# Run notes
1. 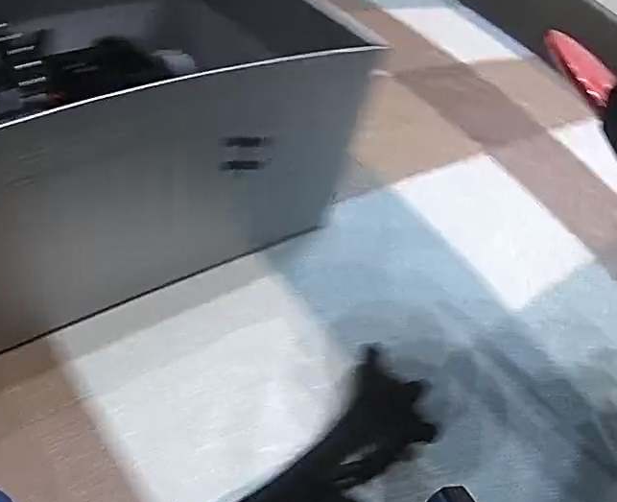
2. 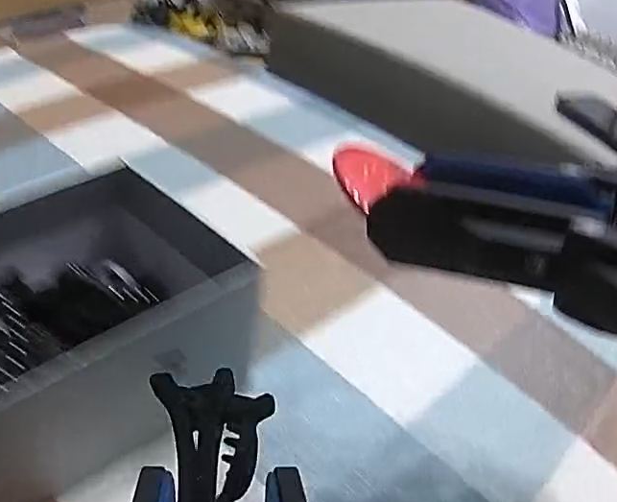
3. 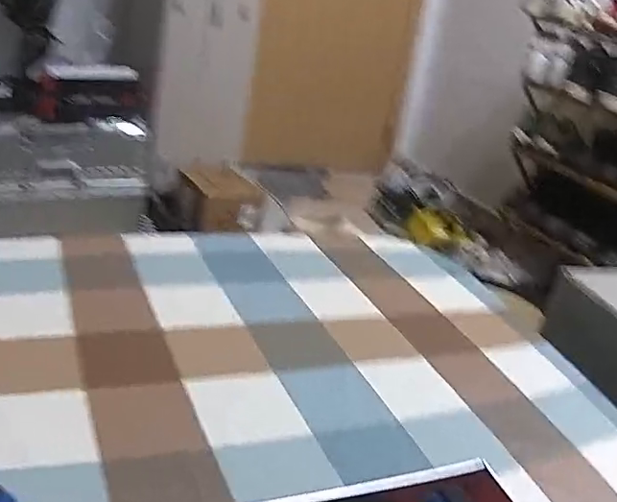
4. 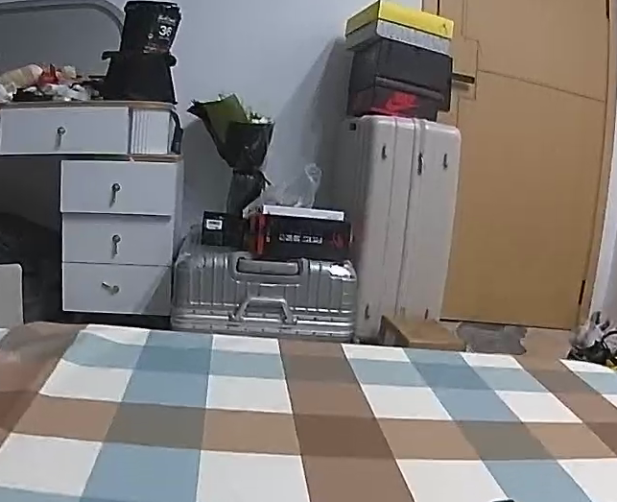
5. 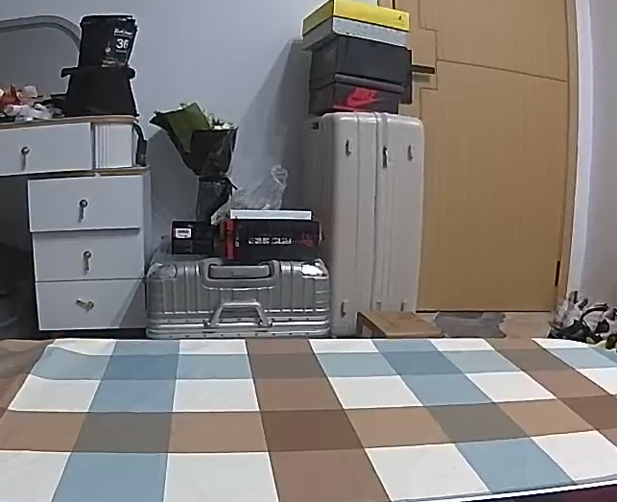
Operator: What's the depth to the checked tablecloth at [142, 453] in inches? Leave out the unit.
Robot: 13.4
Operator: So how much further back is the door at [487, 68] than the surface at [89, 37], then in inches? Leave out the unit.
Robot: 26.4
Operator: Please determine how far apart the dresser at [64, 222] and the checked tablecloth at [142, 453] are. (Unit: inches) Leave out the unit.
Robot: 55.2
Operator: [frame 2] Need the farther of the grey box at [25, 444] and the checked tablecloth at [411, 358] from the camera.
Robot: checked tablecloth
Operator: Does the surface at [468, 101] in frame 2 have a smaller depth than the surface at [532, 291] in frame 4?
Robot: Yes.
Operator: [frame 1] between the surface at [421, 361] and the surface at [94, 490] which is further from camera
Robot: surface at [421, 361]
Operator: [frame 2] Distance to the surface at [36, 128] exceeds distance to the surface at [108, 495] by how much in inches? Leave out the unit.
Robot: 8.2
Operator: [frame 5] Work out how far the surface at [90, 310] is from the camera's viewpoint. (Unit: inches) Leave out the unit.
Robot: 65.2
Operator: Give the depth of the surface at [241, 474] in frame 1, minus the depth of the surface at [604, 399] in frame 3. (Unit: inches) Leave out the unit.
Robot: -12.8
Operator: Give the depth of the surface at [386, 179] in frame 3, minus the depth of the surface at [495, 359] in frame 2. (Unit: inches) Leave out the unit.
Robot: 76.9
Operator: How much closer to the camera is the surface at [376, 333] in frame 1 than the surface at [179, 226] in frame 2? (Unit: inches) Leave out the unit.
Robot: 2.6
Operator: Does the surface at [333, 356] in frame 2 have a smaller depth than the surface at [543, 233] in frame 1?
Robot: No.
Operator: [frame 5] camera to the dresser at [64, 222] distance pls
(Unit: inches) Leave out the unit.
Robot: 62.8
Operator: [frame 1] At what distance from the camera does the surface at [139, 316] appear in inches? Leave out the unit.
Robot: 5.8
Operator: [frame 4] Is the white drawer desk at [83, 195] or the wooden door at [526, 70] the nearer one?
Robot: white drawer desk
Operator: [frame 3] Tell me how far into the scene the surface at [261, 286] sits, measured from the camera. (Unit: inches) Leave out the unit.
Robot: 19.7
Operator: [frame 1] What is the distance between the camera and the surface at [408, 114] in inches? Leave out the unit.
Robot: 9.9
